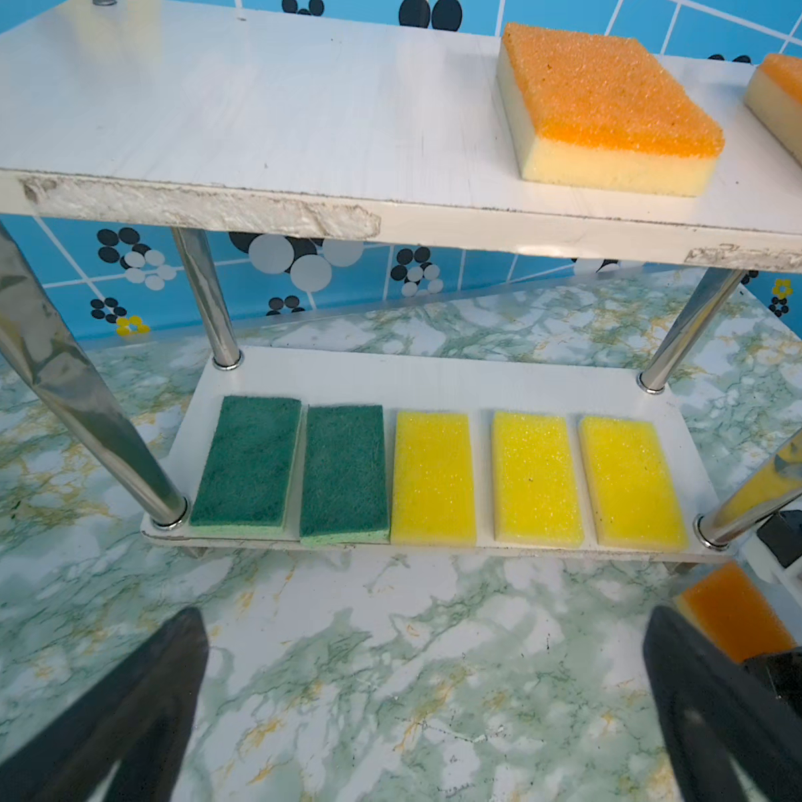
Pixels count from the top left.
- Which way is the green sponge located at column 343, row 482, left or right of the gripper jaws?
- left
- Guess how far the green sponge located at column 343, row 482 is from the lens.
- ~371 millimetres
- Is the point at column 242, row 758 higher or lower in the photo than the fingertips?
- lower
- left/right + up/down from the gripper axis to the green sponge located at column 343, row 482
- left 61 millimetres; down 155 millimetres
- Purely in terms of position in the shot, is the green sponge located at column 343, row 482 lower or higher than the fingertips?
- higher
